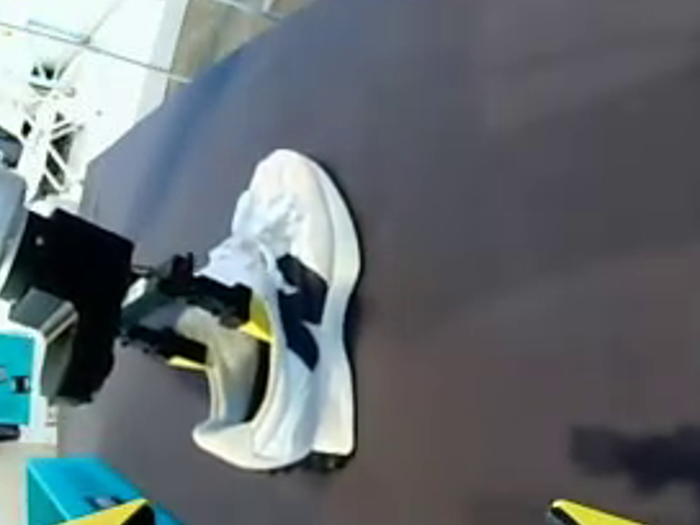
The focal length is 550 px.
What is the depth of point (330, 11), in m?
0.552
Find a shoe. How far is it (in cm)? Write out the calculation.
Location: (292, 253)
Opposite edges: (274, 470), (283, 153)
Span in pixels = √((283 − 274)² + (470 − 153)²) = 317 px
Real span ≈ 27.0 cm
Distance = focal length × real span ÷ span in pixels = 550 × 27.0 ÷ 317 = 46.8 cm
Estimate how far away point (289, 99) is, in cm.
58.4
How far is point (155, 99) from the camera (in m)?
2.843
